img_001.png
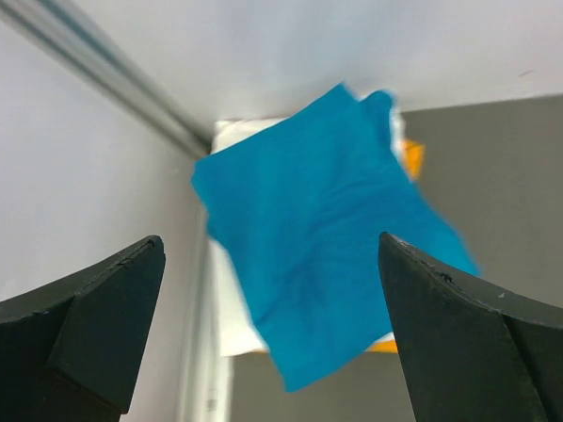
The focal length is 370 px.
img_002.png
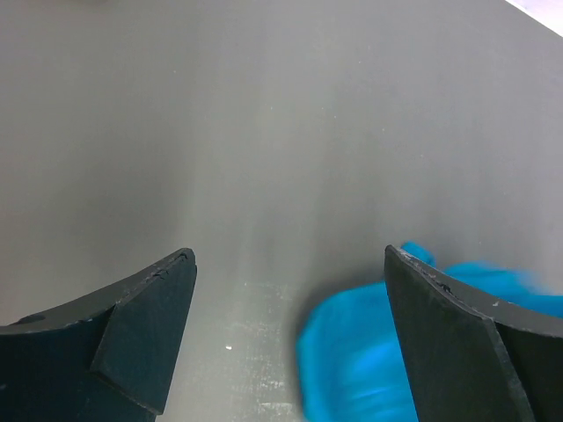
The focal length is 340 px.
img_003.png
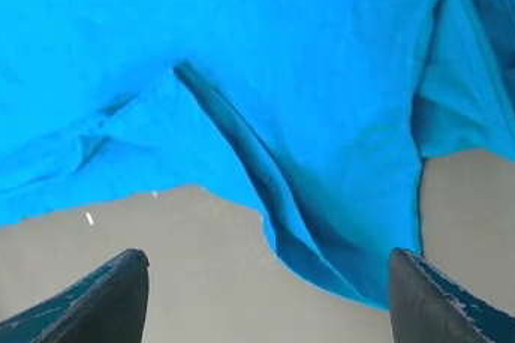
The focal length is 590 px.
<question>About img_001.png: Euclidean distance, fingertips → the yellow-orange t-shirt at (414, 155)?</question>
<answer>Approximately 25.8 cm</answer>
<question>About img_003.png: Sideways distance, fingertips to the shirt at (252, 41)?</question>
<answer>0.9 cm to the left</answer>
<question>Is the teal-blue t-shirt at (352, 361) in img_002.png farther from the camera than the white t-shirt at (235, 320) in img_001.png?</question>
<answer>No</answer>
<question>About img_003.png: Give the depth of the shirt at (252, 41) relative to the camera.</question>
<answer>Approximately 26.5 cm</answer>
